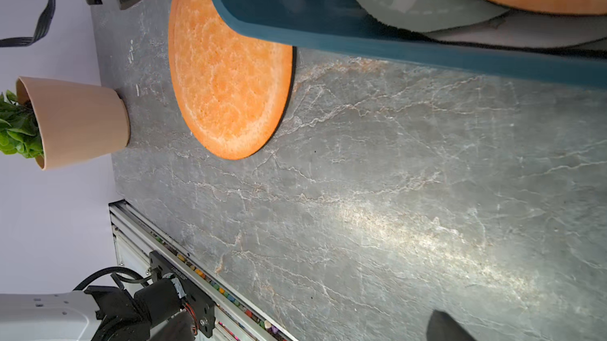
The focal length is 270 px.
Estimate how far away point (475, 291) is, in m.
0.19
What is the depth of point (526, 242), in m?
0.17
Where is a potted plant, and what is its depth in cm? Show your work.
Location: (62, 123)
Opposite edges: (43, 169), (51, 79)
Span in the image = sqrt((51 - 43)^2 + (169 - 79)^2) = 90 px
Actual span ≈ 13.6 cm
Distance from the camera = focal length * actual span / span in the image = 270 * 13.6 / 90 = 40.8 cm
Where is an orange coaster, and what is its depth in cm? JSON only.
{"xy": [232, 71], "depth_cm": 28.3}
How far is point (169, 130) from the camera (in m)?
0.40
